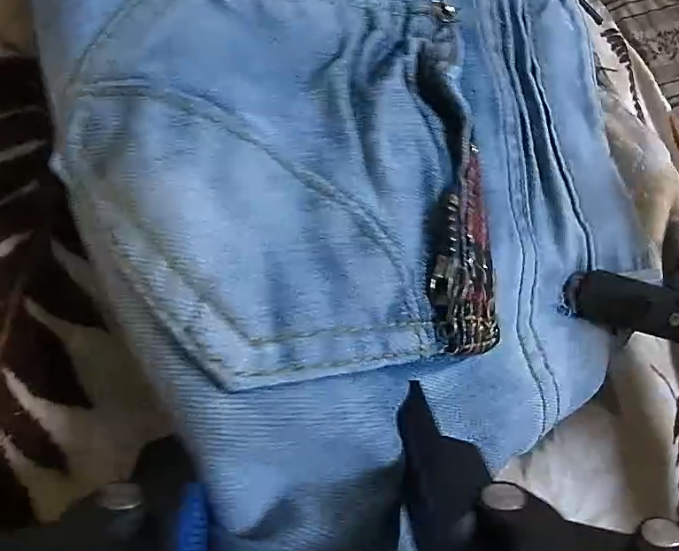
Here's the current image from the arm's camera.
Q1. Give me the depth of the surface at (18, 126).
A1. 13.2 centimeters

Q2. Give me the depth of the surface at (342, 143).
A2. 11.9 centimeters

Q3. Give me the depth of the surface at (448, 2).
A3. 16.7 centimeters

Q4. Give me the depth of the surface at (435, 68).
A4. 14.4 centimeters

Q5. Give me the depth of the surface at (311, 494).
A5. 9.3 centimeters

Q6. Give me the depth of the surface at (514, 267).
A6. 15.7 centimeters

